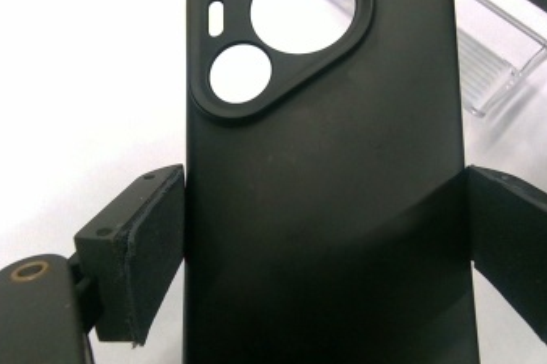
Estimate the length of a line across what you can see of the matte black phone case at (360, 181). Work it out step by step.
Actual size ≈ 7.3 cm
Endpoints: (188, 181), (460, 181)
Size in pixels = 460 − 188 = 272 px
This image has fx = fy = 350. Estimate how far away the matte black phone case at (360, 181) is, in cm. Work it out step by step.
Depth = focal length × actual size / size in pixels = 350 × 7.3 / 272 = 9.4 cm
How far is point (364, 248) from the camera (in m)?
0.091
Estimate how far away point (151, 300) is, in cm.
7.4
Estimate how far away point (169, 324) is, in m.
0.167
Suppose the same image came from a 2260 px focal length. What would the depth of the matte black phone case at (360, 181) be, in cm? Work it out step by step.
Depth = focal length × actual size / size in pixels = 2260 × 7.3 / 272 = 60.7 cm
